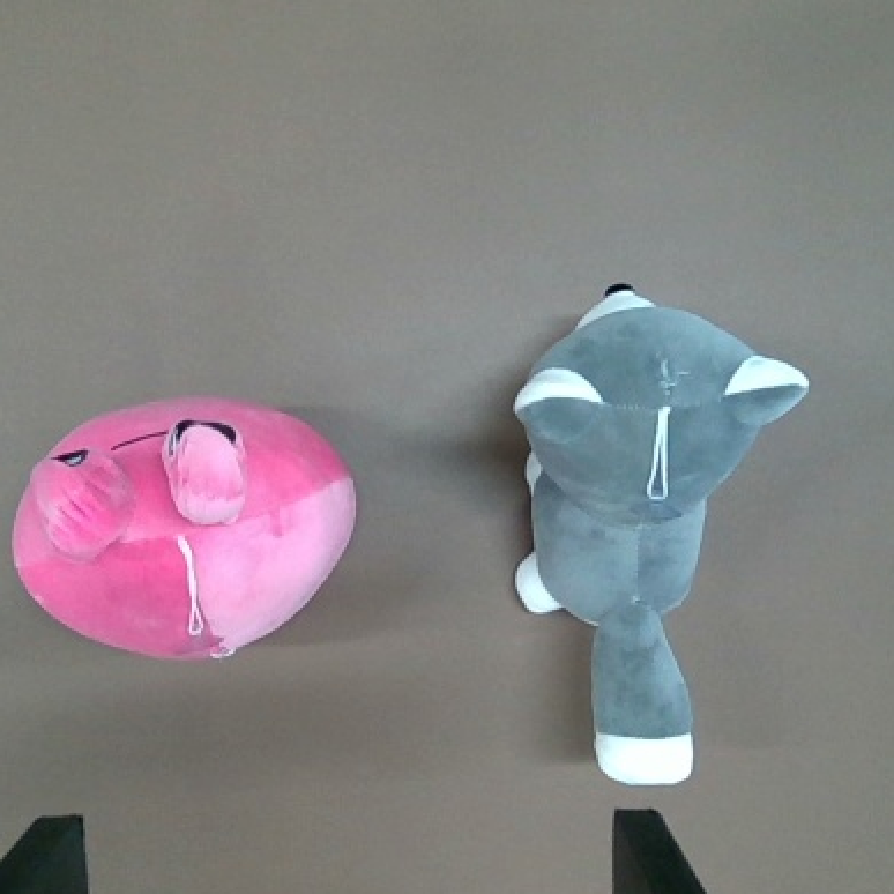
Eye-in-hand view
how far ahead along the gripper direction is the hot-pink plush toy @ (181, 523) around 10.6 inches
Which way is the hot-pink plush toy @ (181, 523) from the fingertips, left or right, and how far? left 3.8 inches
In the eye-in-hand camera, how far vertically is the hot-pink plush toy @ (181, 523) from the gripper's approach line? up 0.7 inches
